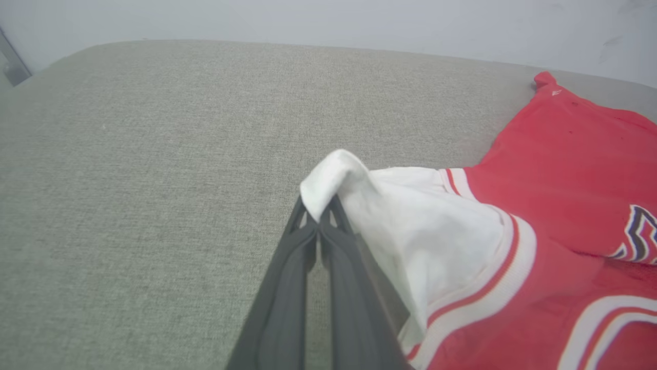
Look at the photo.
the surface at (68, 335)-the surface at (209, 185) closer to camera ... surface at (68, 335)
the surface at (165, 285)–the surface at (171, 44) distance (centimetres) ... 36.7
3D distance between the surface at (94, 40) and the surface at (542, 33) (centimetres) ... 104.4
spatial distance the surface at (68, 335) to the surface at (145, 132) (centimetres) ... 15.2
